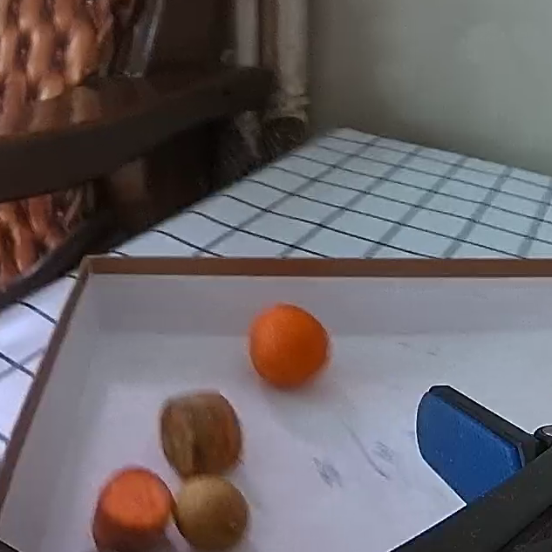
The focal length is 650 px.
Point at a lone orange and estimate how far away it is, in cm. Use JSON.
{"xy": [288, 343], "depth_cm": 28.6}
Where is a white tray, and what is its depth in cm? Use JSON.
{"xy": [380, 276], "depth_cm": 32.6}
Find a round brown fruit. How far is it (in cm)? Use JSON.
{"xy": [210, 513], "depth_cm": 21.2}
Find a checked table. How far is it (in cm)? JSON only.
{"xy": [467, 189], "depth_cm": 53.5}
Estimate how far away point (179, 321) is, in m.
0.33
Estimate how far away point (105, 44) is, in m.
0.60
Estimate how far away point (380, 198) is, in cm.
52.2
